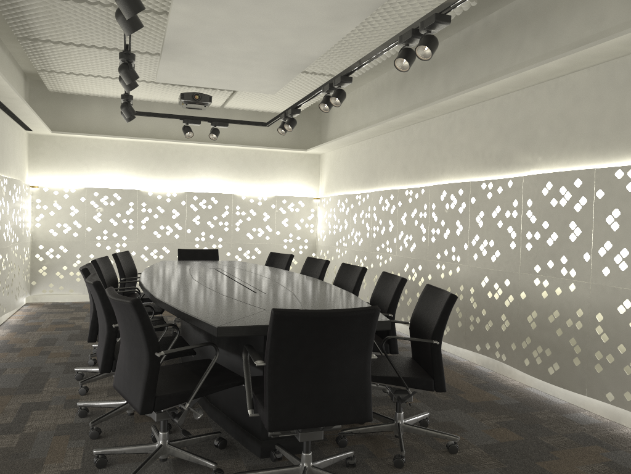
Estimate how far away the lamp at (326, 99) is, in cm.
403.8
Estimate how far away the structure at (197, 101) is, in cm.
586.6
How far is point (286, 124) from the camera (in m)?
5.090
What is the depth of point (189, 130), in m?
5.478
